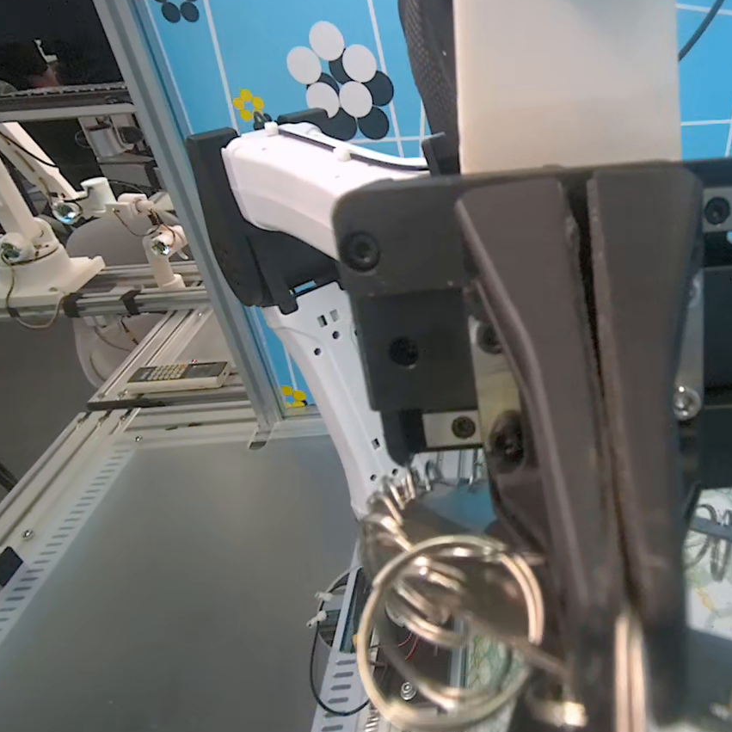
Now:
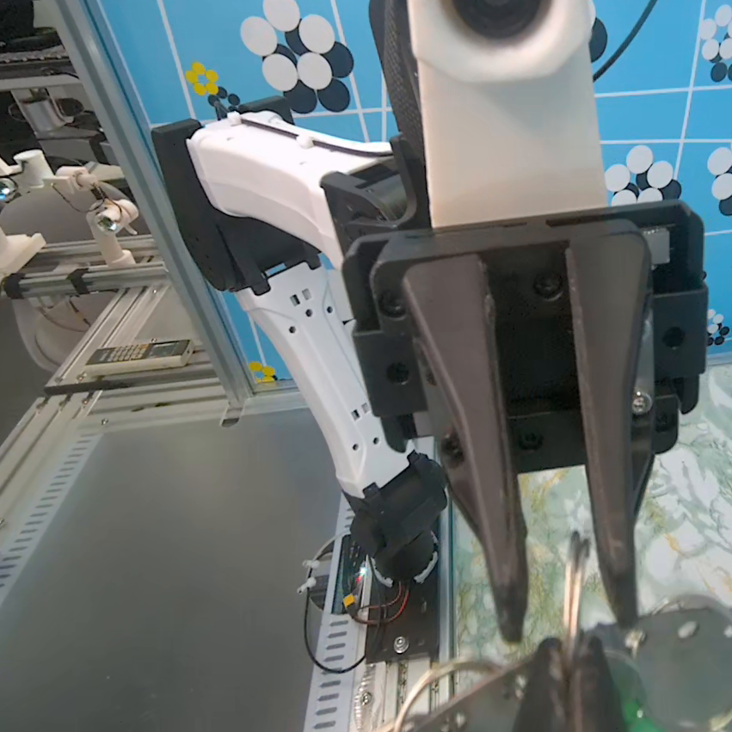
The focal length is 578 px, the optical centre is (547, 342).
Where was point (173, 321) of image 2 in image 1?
[213, 344]
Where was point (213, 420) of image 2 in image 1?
[242, 442]
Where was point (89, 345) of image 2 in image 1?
[132, 364]
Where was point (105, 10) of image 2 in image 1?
[161, 38]
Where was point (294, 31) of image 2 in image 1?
[338, 60]
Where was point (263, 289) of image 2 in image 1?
[291, 307]
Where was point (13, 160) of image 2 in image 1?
[80, 186]
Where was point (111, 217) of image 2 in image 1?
[164, 241]
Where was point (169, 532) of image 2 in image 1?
[186, 553]
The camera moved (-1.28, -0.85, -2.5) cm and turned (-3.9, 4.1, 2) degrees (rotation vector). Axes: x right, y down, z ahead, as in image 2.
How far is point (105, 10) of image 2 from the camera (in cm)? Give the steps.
In image 1: (161, 38)
Lens distortion: small, but non-square pixels can throw off triangulation
Depth ≈ 56.0 cm
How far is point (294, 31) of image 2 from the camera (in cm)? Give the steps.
In image 1: (338, 60)
Lens distortion: small, but non-square pixels can throw off triangulation
Depth ≈ 59.7 cm
